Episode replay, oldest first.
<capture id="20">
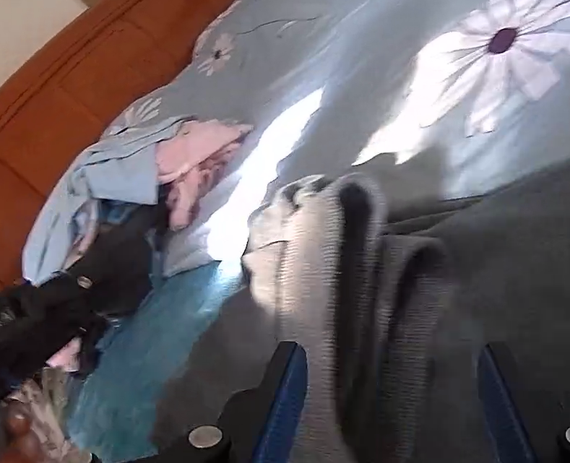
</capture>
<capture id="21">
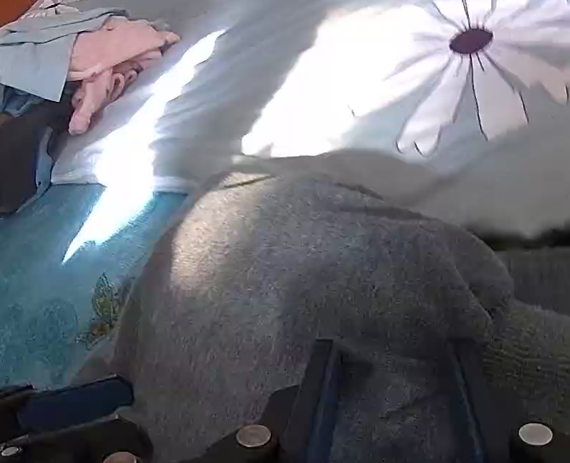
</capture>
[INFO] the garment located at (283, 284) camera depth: 0.133 m
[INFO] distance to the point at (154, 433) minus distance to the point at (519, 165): -0.034 m
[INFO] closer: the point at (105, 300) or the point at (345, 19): the point at (105, 300)
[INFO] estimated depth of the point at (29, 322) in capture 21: 0.320 m
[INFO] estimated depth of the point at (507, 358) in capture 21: 0.101 m
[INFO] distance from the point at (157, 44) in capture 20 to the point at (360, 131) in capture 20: 1.276 m
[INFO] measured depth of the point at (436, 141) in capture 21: 0.216 m
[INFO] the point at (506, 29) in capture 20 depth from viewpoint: 0.301 m
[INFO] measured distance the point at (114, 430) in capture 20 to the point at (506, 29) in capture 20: 0.576 m
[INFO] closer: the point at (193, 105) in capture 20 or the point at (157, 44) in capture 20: the point at (193, 105) in capture 20
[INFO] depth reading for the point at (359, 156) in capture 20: 0.337 m
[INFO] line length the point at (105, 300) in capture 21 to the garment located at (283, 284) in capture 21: 0.192 m
